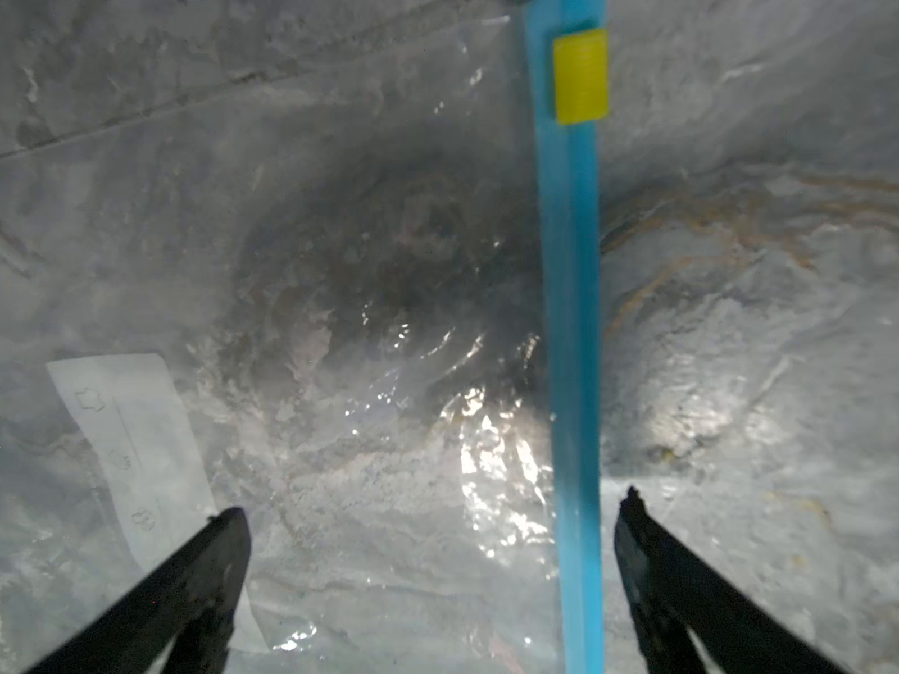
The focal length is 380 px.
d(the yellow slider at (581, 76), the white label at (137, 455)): 18.9 centimetres
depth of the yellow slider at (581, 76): 7.4 centimetres
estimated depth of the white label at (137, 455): 14.8 centimetres
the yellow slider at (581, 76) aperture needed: 1.0 centimetres
